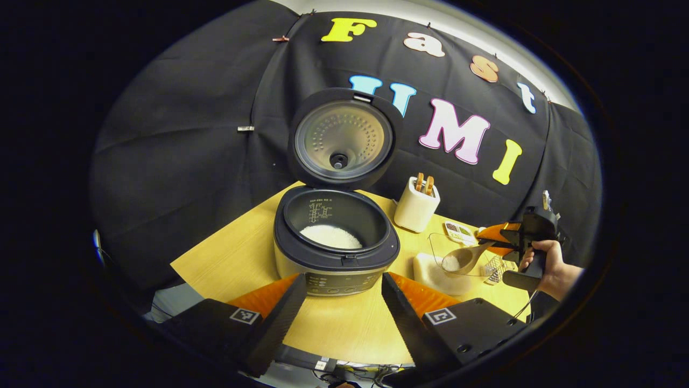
Q1. The open rice cooker at pixel (336, 237) — depth, in mm?
A1. 400

Q2. How far is point (376, 183) from me, looking through this camera, in mm?
A2. 836

Q3. Range to point (421, 236), in mm?
A3. 573

Q4. In this picture, how far from the camera is point (324, 151), in mm?
A4. 356

Q5. For this image, determine the depth of point (254, 136). [mm]
A5. 801

Q6. Is it more than 1000 millimetres from the camera to point (369, 187)?
A6. no

Q7. Between point (296, 281) and point (339, 80), which is at greater depth?
A7. point (339, 80)

